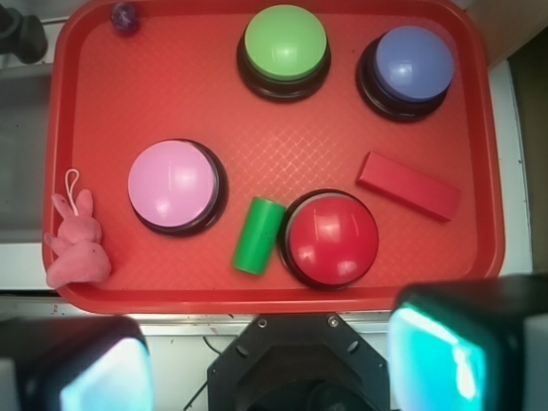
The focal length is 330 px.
camera to the spot at pixel column 275, row 24 distance pls
Use cm. Return JSON.
Answer:
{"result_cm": 28.9}
How far is the spot at pixel column 123, row 216 away from the spot at pixel column 190, row 188? Use cm. Return JSON.
Answer:
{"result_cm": 8.1}
what depth is the spot at pixel column 190, row 188 at
Use cm. Return JSON.
Answer:
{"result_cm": 26.4}
Give me the range from the camera to the spot at pixel column 344, row 34. Use cm. Return JSON.
Answer:
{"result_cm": 32.4}
Between the spot at pixel column 122, row 244 and the spot at pixel column 22, row 167, what's the distance? Use cm. Return JSON.
Answer:
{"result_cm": 12.7}
Let me check the distance from the spot at pixel column 344, row 34 to the spot at pixel column 44, row 62. Use cm. Return JSON.
Answer:
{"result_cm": 30.3}
